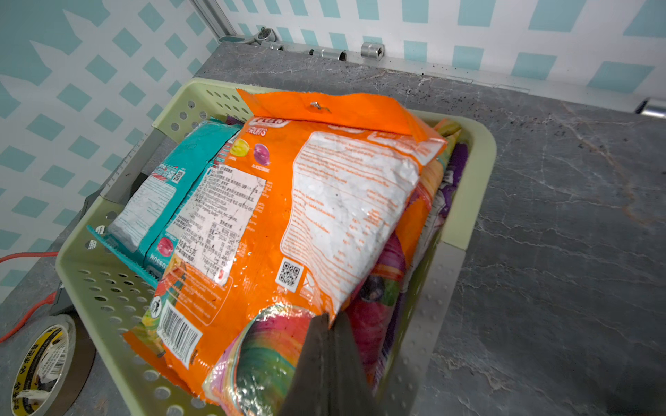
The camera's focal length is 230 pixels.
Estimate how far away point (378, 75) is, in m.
0.280
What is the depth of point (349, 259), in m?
0.091
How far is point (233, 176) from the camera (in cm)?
14.7
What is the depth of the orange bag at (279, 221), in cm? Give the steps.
Physical size ~ 16.8 cm
Endpoints: (182, 385), (356, 94)
Apparent size = sqrt((356 - 182)**2 + (385 - 94)**2) = 339 px
Depth = focal length * physical size / apparent size = 230 * 16.8 / 339 = 11.4 cm
